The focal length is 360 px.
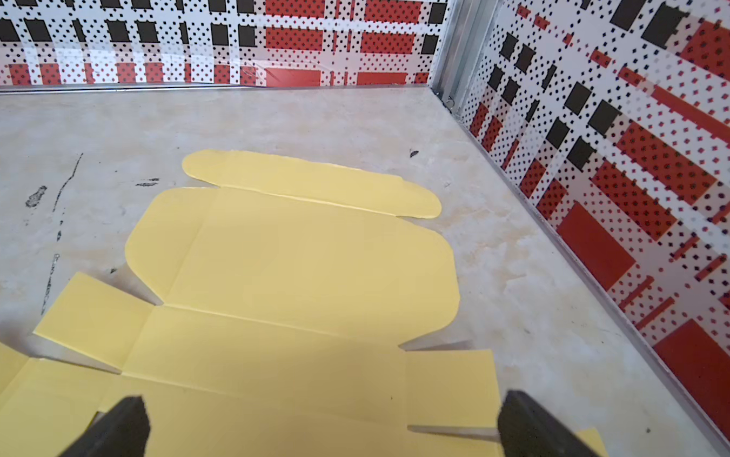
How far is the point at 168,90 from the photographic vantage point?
0.36 m

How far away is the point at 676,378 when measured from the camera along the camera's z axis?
0.976 ft

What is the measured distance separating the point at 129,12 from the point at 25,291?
303 millimetres

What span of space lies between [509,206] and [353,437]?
0.21 meters

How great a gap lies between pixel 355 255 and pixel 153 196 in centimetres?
15.8

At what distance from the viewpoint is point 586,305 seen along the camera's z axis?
261 mm

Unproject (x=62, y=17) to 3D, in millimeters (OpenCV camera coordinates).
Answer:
(-317, -208, 335)

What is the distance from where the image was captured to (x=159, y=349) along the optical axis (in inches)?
7.35

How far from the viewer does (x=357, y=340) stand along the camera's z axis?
21.3 centimetres

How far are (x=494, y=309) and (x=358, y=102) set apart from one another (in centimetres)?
24.9

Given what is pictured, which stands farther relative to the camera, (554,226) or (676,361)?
(554,226)

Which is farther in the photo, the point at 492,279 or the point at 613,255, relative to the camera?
the point at 613,255

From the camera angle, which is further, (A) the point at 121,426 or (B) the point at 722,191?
(B) the point at 722,191

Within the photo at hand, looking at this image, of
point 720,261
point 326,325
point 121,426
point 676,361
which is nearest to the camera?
point 121,426

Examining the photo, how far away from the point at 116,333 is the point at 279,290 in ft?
0.30

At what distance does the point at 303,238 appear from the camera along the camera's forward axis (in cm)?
25.5

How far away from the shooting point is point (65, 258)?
0.21 metres

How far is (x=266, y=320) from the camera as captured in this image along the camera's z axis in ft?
0.69

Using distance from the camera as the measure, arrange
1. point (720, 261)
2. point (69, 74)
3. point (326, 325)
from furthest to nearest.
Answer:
point (69, 74), point (720, 261), point (326, 325)

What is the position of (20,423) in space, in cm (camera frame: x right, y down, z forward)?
(-15.9, 8.4, 15.3)

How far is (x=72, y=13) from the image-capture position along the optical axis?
336mm

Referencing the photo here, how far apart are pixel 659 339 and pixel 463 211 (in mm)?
166

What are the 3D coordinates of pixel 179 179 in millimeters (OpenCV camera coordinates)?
(-149, -37, 273)
